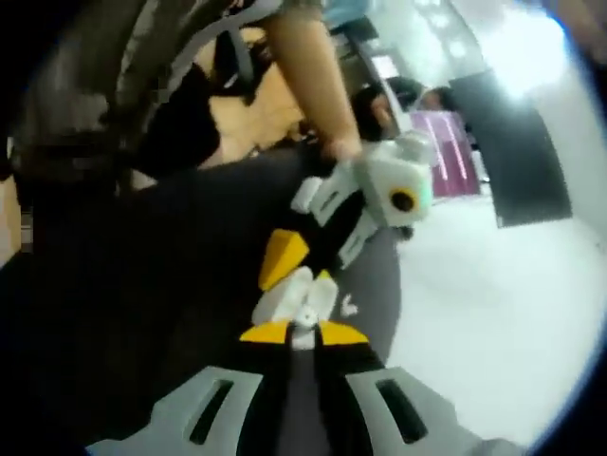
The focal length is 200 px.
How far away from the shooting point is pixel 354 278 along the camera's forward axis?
0.313m

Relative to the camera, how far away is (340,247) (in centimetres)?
18.4

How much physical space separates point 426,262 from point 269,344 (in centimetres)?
119.0

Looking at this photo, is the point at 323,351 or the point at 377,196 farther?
the point at 377,196

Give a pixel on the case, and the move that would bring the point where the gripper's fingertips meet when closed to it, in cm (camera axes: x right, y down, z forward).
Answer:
[296, 296], offset (-1.7, -0.6, 1.3)

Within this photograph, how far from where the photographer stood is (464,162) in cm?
53.4

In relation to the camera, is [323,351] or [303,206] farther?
[303,206]

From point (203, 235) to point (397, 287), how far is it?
72.7 cm

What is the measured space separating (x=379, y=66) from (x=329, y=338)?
2477 millimetres

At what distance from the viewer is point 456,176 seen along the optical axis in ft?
1.794

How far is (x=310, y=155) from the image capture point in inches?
9.72

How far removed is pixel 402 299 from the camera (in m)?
0.843

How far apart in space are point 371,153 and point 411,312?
2.742ft

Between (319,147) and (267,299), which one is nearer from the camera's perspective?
(267,299)

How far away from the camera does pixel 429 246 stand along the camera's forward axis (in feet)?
3.731

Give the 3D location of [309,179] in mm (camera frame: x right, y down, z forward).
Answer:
(5, -43, 169)

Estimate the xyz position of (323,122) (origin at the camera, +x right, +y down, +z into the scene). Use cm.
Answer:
(2.5, -13.8, 23.2)

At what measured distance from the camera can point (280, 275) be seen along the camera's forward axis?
0.145 meters
